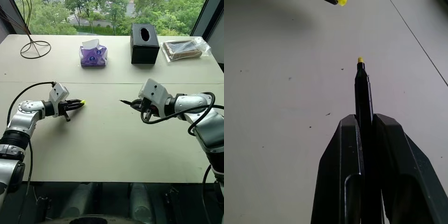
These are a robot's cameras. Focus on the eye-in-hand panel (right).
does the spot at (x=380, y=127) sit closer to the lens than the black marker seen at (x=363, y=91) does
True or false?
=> true
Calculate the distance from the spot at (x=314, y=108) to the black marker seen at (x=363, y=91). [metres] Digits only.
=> 0.106
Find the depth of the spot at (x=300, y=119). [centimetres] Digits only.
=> 19.1
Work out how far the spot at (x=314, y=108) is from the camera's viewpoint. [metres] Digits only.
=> 0.199
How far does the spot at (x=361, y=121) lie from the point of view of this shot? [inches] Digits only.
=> 3.6
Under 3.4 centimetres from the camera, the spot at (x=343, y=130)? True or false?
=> false
